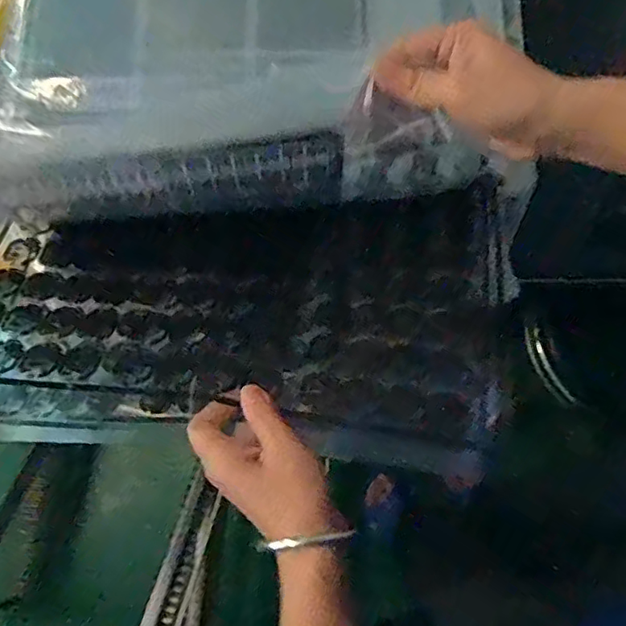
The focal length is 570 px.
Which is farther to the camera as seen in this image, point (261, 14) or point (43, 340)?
point (261, 14)

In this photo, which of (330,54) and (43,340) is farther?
(330,54)

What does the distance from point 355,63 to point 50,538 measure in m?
0.996

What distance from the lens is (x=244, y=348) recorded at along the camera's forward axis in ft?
1.346

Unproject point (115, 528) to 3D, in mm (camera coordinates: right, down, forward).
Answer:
(-402, 443, 1153)

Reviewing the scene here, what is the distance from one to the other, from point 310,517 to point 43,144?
1.381 ft

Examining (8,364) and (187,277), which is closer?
(8,364)

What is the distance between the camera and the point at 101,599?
1066mm

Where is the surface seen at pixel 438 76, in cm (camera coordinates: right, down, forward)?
(7.7, -14.3, 35.2)

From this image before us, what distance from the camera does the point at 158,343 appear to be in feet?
1.349

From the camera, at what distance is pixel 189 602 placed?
2.860 ft

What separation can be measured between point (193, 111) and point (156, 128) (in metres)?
0.037

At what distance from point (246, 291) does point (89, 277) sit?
13.0cm

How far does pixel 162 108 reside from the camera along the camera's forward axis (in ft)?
1.759

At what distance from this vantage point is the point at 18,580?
3.245 ft

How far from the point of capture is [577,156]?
0.353 m

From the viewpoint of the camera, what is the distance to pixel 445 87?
13.88 inches

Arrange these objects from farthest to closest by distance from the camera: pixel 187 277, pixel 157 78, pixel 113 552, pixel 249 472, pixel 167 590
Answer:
1. pixel 113 552
2. pixel 167 590
3. pixel 157 78
4. pixel 187 277
5. pixel 249 472

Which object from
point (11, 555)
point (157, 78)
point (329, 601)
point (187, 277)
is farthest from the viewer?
point (11, 555)

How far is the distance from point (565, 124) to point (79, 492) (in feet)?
3.689

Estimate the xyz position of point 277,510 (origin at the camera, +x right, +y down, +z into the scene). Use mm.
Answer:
(-19, 113, 319)

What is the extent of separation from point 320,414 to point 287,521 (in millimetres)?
84

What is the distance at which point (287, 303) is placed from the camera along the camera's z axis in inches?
17.25
